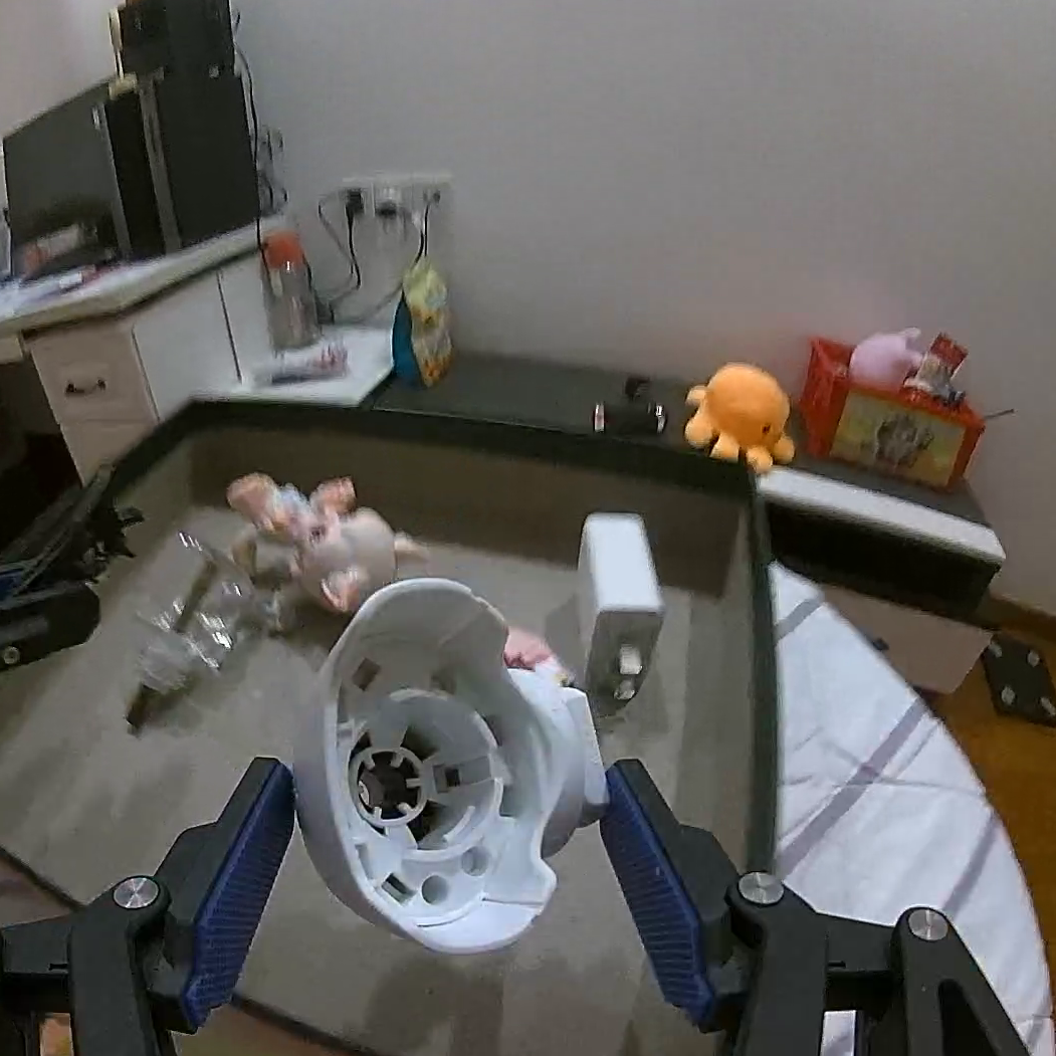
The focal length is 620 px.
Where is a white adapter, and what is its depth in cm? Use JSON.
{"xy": [623, 581], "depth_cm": 19.5}
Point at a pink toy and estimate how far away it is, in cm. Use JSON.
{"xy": [336, 540], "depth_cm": 22.3}
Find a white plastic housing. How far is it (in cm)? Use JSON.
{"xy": [443, 772], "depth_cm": 12.1}
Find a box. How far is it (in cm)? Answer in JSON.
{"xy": [753, 630], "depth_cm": 18.0}
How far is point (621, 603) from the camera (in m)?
0.190
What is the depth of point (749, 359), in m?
1.035
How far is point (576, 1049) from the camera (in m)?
0.128
